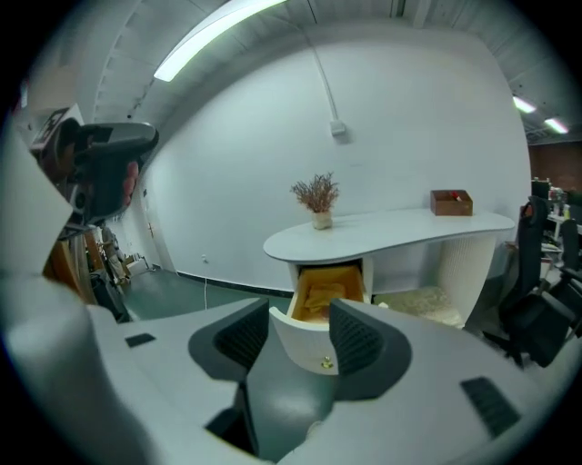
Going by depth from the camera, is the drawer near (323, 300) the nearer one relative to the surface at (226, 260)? yes
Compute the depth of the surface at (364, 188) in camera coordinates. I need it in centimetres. approx. 82.5 cm
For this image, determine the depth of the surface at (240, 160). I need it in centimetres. approx. 105.0 cm
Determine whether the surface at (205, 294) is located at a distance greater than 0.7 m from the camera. yes
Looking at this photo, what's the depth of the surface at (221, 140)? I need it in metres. approx. 1.060 m
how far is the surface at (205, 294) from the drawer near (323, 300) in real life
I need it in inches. approx. 62.3 in
